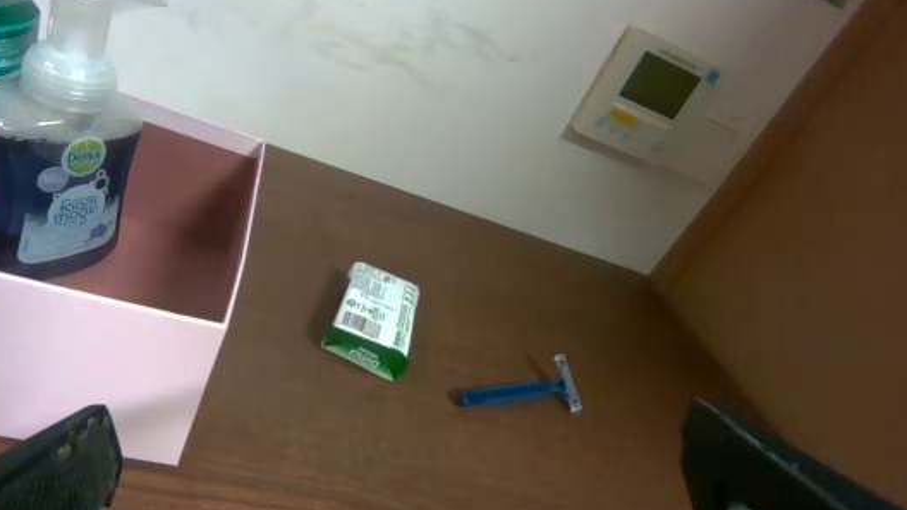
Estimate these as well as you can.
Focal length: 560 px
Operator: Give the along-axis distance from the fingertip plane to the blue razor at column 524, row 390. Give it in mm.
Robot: Roughly 256 millimeters
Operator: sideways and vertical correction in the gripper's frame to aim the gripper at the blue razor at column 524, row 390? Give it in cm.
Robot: 10.2 centimeters right, 20.7 centimeters down
